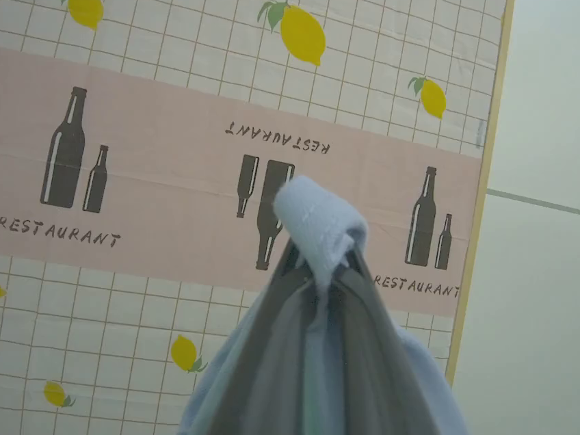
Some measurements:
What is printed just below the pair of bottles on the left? The word RESTAURANT
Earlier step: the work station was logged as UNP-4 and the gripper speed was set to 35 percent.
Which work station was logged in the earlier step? UNP-4
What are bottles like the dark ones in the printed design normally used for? They are used to hold and pour drinks.
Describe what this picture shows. A light blue, cloth-like item is held by a grey gripper above a checked tablecloth with yellow lemons and a pink printed band.
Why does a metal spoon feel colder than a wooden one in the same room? Metal conducts heat away from your hand faster than wood does.
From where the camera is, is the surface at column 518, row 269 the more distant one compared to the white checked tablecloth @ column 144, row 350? Yes
